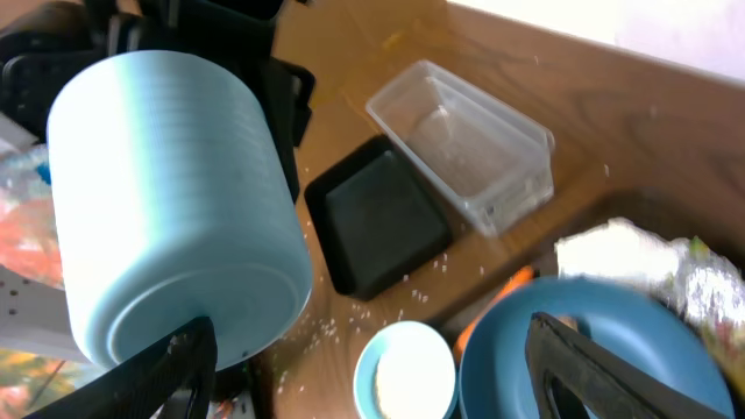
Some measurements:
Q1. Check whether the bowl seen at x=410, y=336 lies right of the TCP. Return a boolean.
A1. True

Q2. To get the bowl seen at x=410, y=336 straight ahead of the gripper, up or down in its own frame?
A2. Down.

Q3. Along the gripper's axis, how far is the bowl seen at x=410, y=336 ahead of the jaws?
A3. 262 millimeters.

